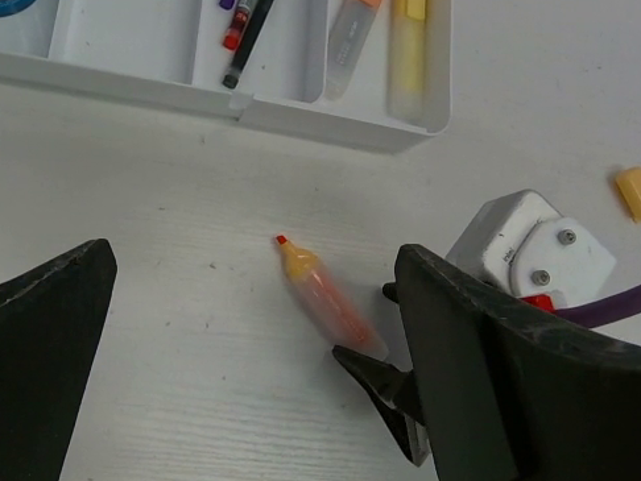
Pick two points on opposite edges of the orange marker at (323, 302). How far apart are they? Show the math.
Real span ≈ 2.4 cm
Opposite edges: (310, 313), (339, 290)
Span in pixels = √((339 - 310)² + (313 - 290)²) = 37 px
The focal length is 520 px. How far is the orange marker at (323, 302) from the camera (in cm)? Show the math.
Distance from the camera = focal length × real span / span in pixels = 520 × 2.4 / 37 = 33.7 cm
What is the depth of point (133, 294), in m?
0.306
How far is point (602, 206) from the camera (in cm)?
41.8
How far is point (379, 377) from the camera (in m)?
0.269
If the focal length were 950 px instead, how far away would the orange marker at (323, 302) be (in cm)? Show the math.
Distance from the camera = focal length × real span / span in pixels = 950 × 2.4 / 37 = 61.6 cm
